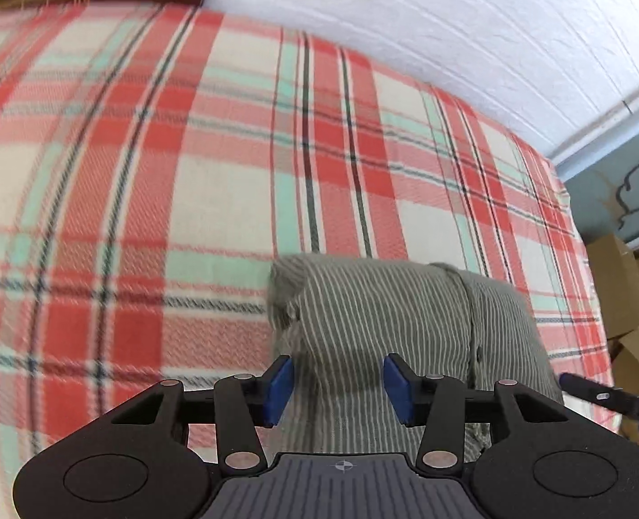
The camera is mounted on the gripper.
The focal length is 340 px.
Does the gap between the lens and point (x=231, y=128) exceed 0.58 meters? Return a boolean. false
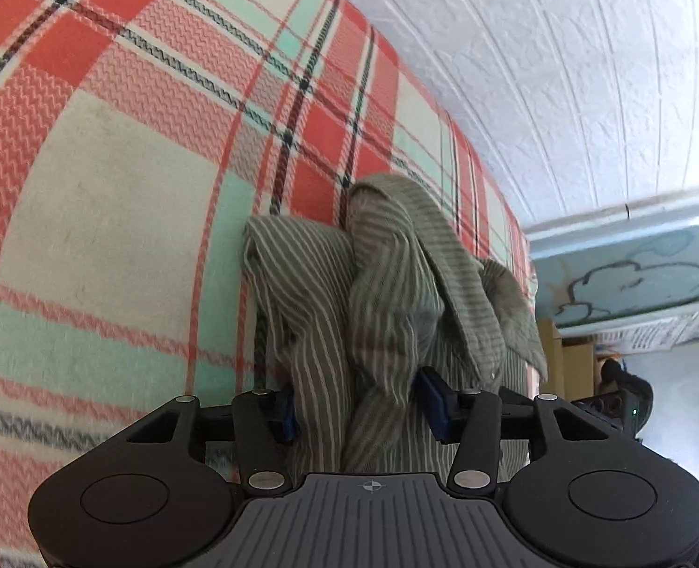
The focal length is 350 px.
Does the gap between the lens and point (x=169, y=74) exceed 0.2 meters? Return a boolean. false
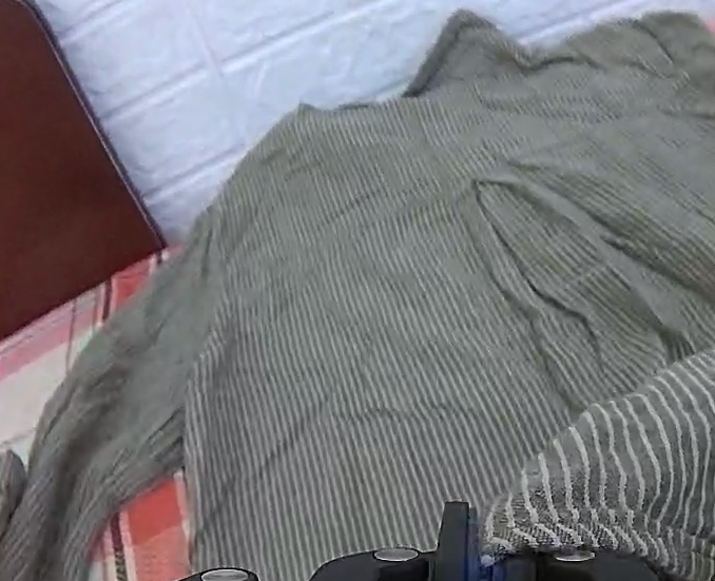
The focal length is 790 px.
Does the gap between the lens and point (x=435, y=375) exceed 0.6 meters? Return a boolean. false
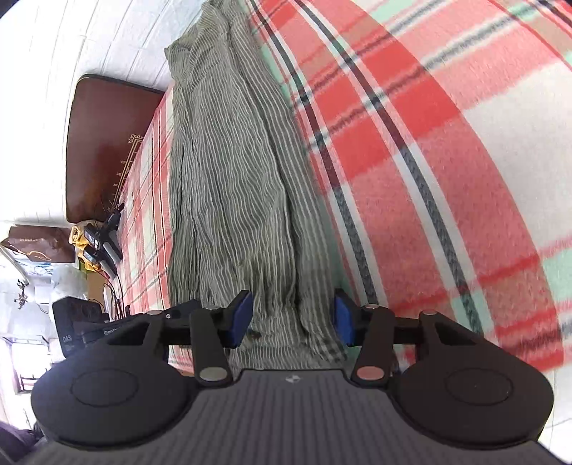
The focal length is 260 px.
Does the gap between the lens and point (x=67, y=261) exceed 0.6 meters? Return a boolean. true
